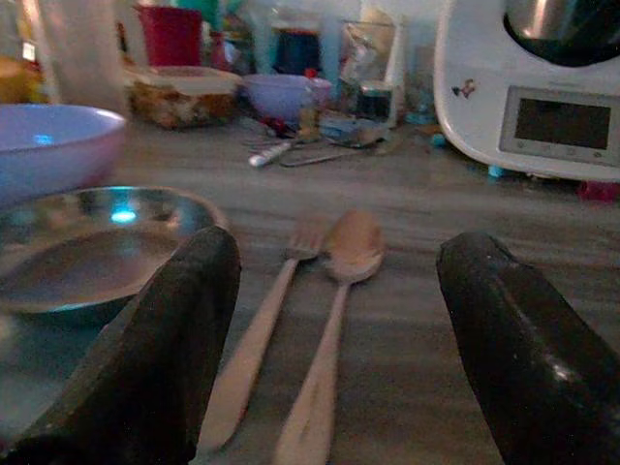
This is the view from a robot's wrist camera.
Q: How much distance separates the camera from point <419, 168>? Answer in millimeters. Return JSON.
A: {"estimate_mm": 466}
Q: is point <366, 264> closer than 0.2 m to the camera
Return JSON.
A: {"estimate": false}
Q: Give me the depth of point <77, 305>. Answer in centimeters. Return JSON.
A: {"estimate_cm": 17.6}
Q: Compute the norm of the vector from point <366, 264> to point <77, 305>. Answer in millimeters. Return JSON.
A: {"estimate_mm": 165}
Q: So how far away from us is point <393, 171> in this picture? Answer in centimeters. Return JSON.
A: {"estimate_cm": 45.1}
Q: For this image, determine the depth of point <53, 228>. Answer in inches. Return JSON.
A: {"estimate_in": 10.1}
